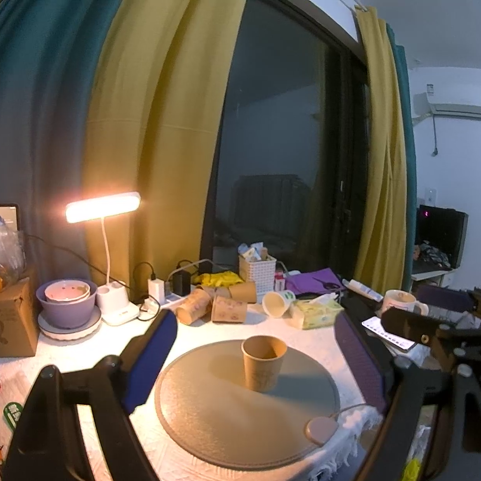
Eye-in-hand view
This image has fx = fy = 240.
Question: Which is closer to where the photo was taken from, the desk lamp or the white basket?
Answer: the desk lamp

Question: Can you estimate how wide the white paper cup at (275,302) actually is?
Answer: 6.9 cm

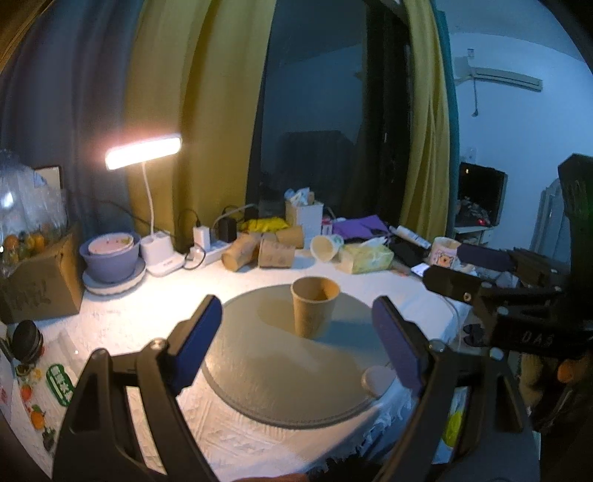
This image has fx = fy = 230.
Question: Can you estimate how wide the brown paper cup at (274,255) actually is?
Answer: 5.9 cm

